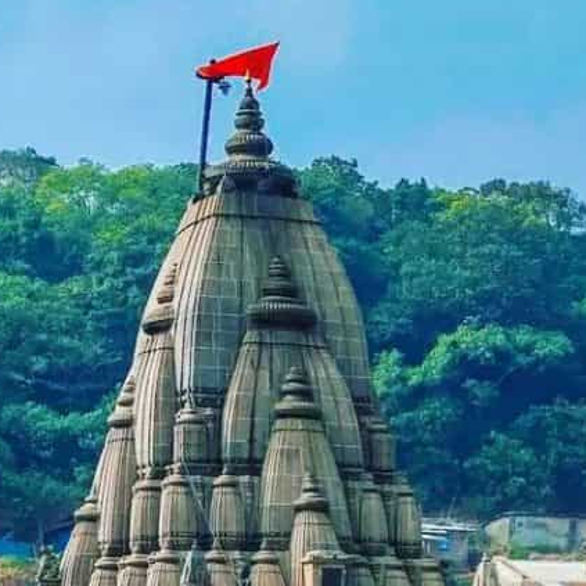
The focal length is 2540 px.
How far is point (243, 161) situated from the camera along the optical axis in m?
47.4

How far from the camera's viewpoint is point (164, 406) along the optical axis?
45575 mm

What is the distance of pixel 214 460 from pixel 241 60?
840 cm

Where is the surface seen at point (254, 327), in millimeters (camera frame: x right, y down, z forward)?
(-687, 614, 45098)

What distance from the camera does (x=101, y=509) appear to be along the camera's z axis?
4602 centimetres

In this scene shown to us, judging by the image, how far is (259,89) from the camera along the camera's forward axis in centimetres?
4913

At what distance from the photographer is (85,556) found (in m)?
46.4

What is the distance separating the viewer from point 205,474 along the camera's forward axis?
144 ft

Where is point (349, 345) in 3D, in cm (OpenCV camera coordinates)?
(103, 96, 4632)

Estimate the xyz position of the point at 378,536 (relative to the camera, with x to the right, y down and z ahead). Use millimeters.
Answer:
(1483, 4210, 43968)

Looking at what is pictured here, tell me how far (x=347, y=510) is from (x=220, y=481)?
2214 millimetres

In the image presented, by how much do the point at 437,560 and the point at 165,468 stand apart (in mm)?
5053

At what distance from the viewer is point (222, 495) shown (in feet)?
142

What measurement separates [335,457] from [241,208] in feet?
17.5

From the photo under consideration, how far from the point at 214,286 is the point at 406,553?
233 inches

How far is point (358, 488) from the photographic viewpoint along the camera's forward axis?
44.1 m

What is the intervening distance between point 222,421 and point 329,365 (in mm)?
2141

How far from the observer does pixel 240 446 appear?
4396cm
